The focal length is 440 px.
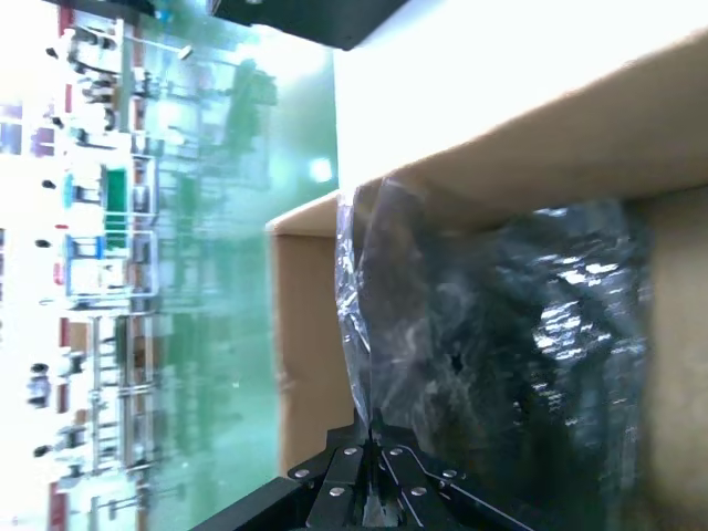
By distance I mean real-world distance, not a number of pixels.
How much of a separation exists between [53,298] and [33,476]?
8.156 feet

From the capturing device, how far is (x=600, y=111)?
13.0cm

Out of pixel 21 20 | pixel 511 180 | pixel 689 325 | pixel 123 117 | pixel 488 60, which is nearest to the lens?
pixel 511 180

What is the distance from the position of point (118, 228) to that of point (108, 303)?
1123mm

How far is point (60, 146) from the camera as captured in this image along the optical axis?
6165 mm

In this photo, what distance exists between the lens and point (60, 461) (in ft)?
20.00

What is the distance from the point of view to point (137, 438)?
6.05m

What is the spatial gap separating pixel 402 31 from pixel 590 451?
0.40 metres

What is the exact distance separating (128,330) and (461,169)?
265.22 inches

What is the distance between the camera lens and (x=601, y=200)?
0.24 metres

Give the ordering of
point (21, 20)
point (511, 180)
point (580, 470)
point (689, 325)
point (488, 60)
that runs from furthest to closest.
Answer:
point (21, 20) > point (488, 60) > point (580, 470) > point (689, 325) > point (511, 180)

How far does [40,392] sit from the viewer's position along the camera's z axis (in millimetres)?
6003

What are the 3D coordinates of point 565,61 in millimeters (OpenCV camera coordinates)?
(145, -136, 289)

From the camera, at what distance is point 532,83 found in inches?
12.18

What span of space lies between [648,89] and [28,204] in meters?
7.54

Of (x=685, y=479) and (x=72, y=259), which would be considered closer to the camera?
(x=685, y=479)

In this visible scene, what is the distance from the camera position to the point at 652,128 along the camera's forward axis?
0.14 meters

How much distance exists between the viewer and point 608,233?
0.25 meters

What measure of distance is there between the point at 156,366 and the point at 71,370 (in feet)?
4.02

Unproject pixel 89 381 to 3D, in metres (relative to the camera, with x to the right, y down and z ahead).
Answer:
(-3.813, 1.712, 6.259)

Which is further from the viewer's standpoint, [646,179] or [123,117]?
[123,117]

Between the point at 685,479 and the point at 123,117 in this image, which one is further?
the point at 123,117

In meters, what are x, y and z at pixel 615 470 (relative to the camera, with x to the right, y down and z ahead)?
(0.153, 0.120, 0.248)
